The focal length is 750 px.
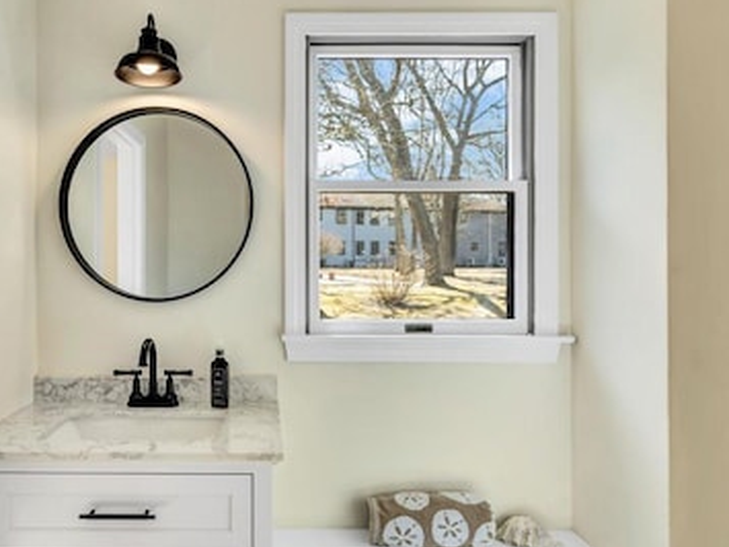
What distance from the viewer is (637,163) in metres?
2.11

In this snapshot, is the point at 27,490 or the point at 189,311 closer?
the point at 27,490

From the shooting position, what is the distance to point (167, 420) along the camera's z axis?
2.31 metres

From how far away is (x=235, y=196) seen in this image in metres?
2.50

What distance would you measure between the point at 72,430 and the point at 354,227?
44.2 inches

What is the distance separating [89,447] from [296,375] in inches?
33.0

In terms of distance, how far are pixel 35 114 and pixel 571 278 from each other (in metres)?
1.88

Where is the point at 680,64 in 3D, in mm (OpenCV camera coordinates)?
(202, -134, 491)

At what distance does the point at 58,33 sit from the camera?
2.46 metres

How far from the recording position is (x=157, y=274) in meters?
2.50

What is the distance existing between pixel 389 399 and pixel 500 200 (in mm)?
789

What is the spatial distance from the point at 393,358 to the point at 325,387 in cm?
25

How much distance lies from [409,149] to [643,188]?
2.75 feet

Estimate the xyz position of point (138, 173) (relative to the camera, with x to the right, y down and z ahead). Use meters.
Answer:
(-0.77, -0.34, 2.51)

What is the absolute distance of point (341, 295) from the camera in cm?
262

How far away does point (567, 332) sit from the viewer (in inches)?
102

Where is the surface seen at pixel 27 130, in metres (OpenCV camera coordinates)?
(-1.09, -0.46, 2.38)

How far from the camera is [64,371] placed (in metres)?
2.50

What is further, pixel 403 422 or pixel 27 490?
pixel 403 422

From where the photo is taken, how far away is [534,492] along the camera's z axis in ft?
8.48

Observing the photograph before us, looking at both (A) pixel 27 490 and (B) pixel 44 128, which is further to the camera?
(B) pixel 44 128
